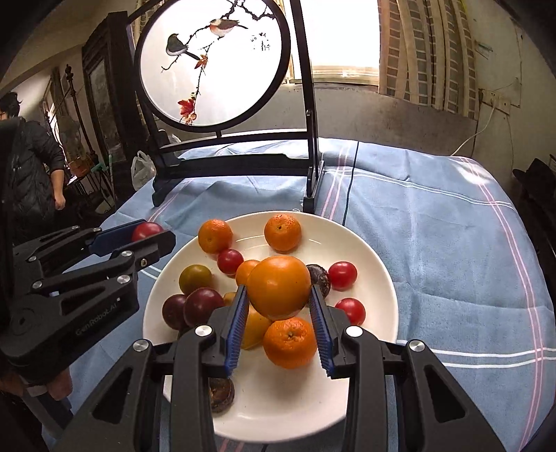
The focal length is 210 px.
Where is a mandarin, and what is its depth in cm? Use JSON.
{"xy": [282, 229], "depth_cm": 24.2}
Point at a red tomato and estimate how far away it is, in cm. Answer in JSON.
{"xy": [352, 306], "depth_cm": 17.1}
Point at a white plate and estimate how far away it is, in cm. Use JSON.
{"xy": [278, 404], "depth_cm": 14.0}
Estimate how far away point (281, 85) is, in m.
0.825
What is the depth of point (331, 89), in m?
0.769
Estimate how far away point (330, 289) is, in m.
0.215
